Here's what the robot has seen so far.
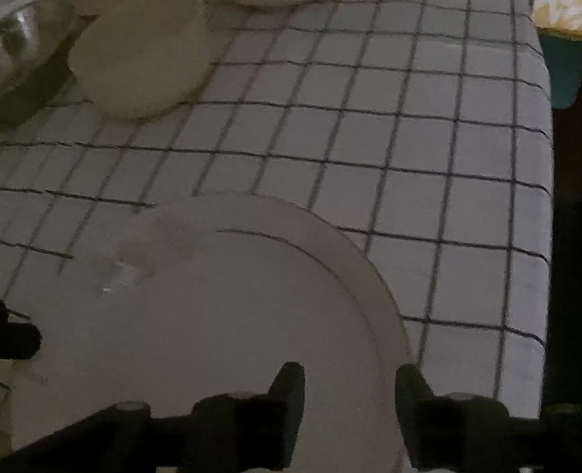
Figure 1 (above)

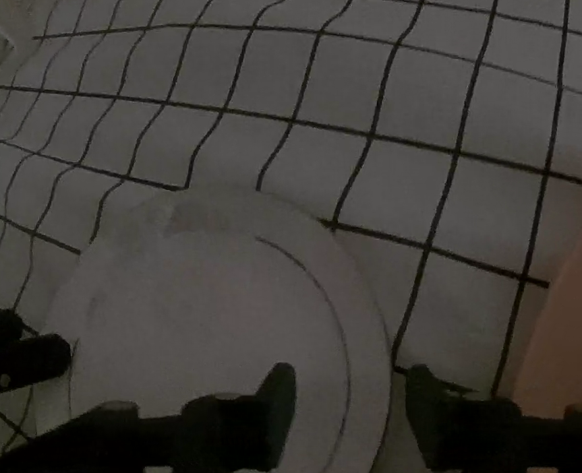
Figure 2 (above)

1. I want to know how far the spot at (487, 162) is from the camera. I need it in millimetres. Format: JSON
{"answer_mm": 200}
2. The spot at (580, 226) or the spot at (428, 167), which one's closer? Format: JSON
{"answer": "spot at (580, 226)"}
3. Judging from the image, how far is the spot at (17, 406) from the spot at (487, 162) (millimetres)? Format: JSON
{"answer_mm": 253}
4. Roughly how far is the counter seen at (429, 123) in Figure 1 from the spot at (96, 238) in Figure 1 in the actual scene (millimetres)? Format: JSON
{"answer_mm": 239}
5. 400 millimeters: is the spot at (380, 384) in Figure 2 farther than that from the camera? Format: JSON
{"answer": false}
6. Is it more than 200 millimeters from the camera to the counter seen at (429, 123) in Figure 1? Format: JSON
{"answer": true}
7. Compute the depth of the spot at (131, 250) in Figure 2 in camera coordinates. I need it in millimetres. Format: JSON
{"answer_mm": 232}
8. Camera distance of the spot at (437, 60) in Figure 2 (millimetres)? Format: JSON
{"answer_mm": 227}
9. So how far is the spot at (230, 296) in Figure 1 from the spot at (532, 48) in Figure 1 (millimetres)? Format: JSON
{"answer_mm": 302}
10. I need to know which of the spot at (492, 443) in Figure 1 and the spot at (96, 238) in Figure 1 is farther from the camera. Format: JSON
{"answer": "spot at (96, 238) in Figure 1"}
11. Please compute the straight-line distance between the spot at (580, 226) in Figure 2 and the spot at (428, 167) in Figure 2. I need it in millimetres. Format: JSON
{"answer_mm": 69}
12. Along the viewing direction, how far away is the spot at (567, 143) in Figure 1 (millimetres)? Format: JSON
{"answer_mm": 1216}
